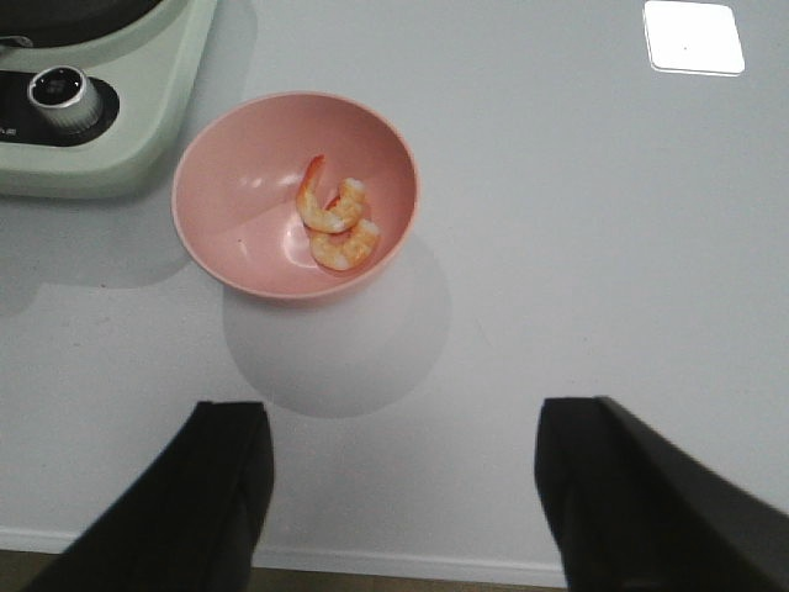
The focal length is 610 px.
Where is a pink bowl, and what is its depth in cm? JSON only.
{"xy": [239, 173], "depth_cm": 36.7}
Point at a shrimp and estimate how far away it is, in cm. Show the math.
Pixel: (340, 255)
Edge pixels: (311, 255), (377, 238)
Apparent size = sqrt((377 - 311)^2 + (255 - 238)^2) = 68 px
Actual size ≈ 4.1 cm
Distance = focal length * actual size / apparent size = 610 * 4.1 / 68 = 36.8 cm
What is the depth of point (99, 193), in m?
0.355
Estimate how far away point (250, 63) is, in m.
0.450
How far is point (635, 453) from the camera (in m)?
0.092
